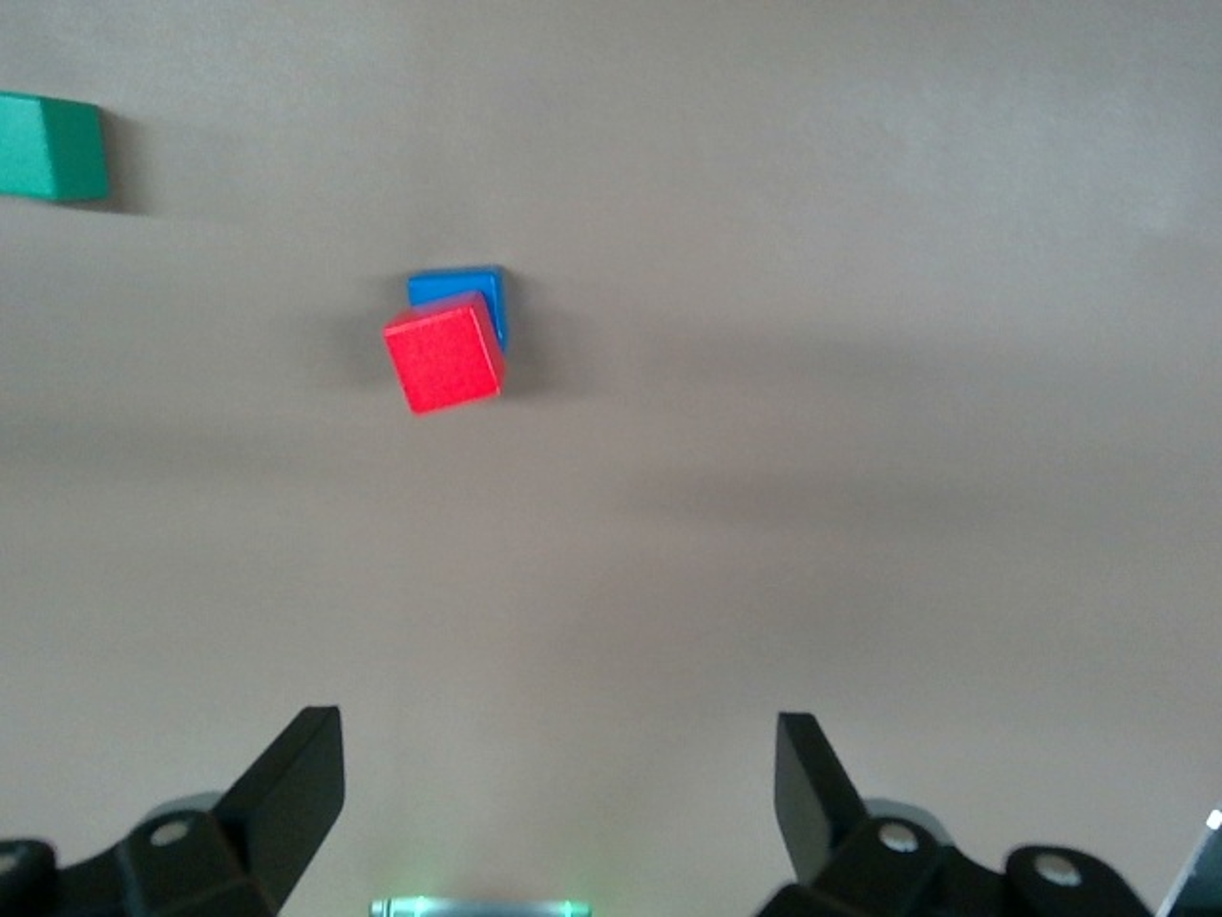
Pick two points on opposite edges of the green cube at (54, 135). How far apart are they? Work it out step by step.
True size ~ 5.1 cm
Edge pixels: (54, 98), (54, 201)
Size in the image = 201 - 98 = 103 px
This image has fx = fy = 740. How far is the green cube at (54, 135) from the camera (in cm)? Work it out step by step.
Distance from the camera = focal length * true size / size in the image = 740 * 5.1 / 103 = 36.6 cm
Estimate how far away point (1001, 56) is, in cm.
43.9
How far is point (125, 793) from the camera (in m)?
0.58
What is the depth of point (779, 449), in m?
0.52
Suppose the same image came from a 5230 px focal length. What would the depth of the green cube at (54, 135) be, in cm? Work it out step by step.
Distance from the camera = focal length * true size / size in the image = 5230 * 5.1 / 103 = 259.0 cm
